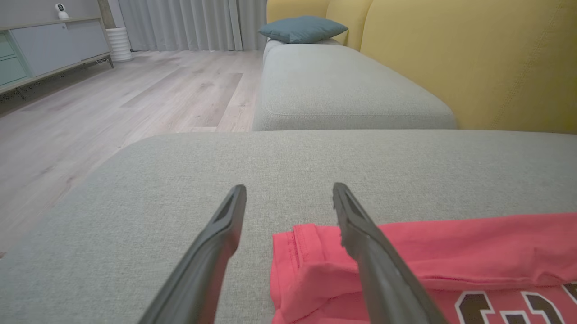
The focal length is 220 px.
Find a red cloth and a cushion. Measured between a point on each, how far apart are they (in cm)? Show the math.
Red cloth: at (503, 258), depth ~ 16.3 cm
Cushion: at (307, 28), depth ~ 143.2 cm
Difference in the image plane ~ 101.3 cm
Depth difference = 143.2 - 16.3 = 126.9 cm
Distance = sqrt(difference in the image plane**2 + depth difference**2) = sqrt(101.3**2 + 126.9**2) = 162.4 cm
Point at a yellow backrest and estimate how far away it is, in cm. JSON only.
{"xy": [485, 51], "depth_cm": 53.8}
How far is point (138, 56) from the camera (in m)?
2.94
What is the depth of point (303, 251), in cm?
16.8
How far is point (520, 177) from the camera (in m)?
0.27
